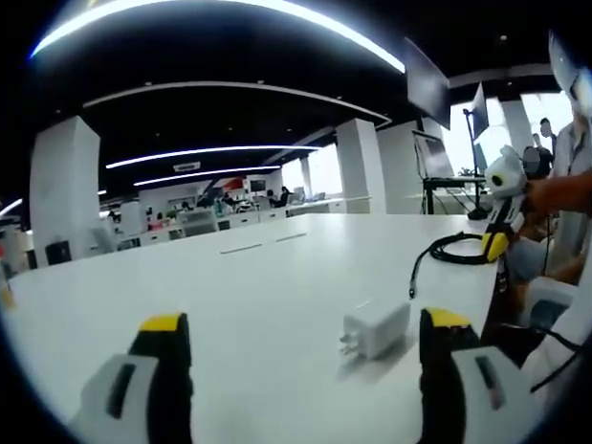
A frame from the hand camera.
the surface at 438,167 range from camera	77.9 cm.
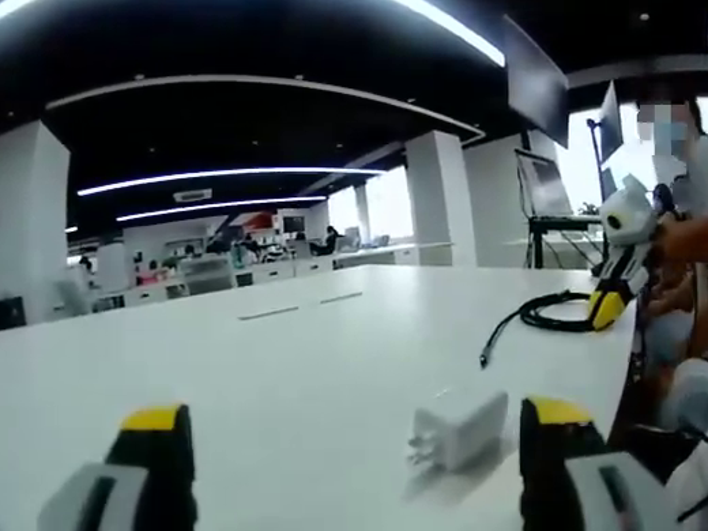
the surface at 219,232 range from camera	581.7 cm.
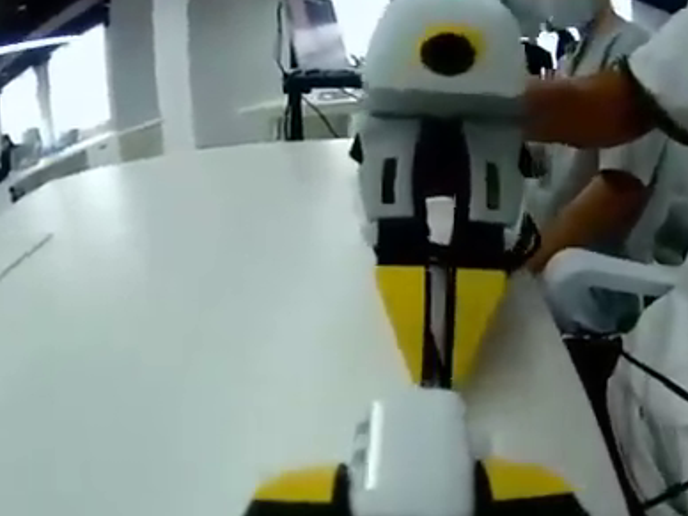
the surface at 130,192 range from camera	55.5 cm.
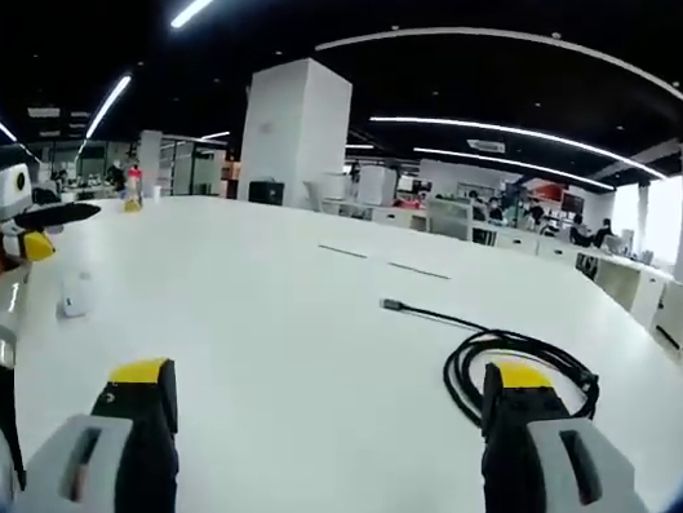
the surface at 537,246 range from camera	194.9 cm.
